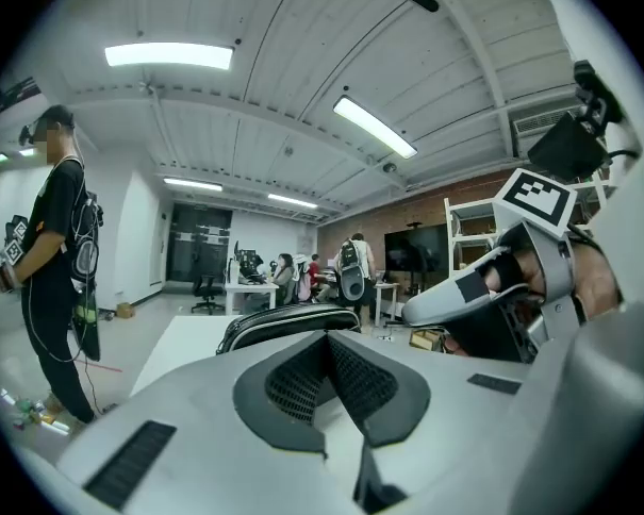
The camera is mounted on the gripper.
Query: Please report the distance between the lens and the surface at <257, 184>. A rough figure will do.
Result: 328 centimetres
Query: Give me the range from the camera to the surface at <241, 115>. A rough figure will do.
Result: 133 centimetres
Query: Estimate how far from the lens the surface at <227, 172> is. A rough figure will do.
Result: 285 centimetres
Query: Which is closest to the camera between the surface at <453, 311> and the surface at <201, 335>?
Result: The surface at <453, 311>
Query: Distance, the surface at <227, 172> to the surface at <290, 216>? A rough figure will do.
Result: 221 centimetres
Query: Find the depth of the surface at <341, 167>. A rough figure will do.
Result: 273 centimetres
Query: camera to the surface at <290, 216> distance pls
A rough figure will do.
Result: 475 centimetres
